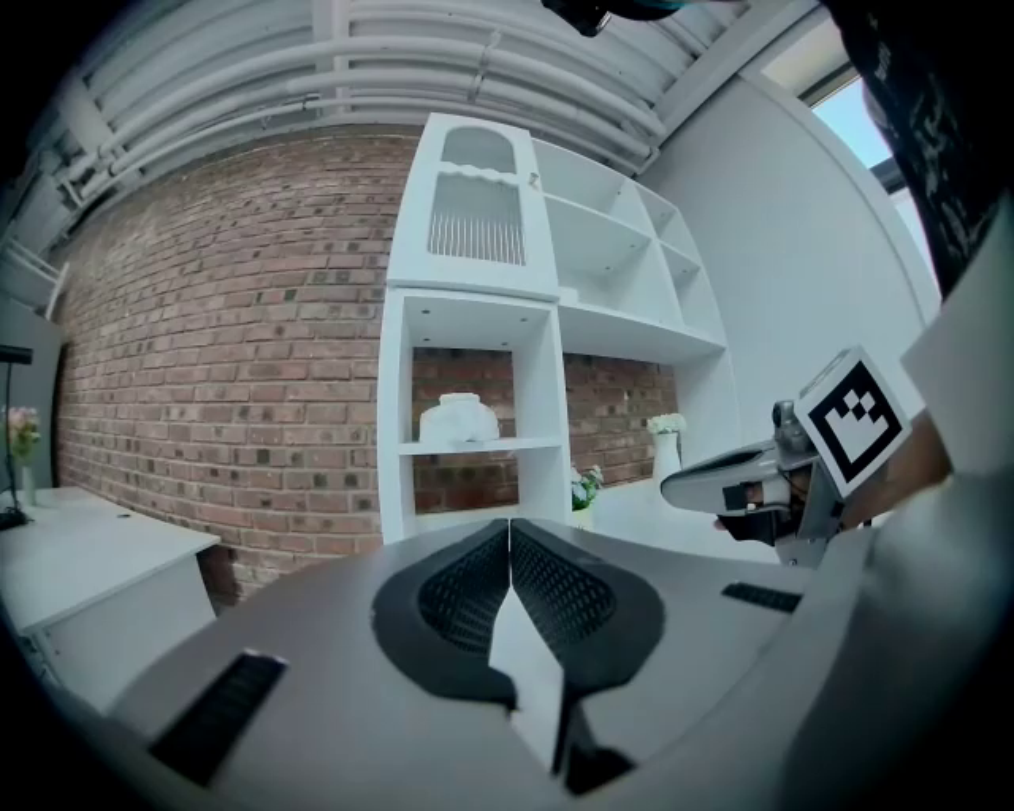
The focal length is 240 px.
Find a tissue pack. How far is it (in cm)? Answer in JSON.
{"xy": [455, 418], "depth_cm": 32.8}
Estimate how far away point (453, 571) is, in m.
0.07
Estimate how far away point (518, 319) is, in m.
0.45
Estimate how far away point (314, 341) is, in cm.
54.4
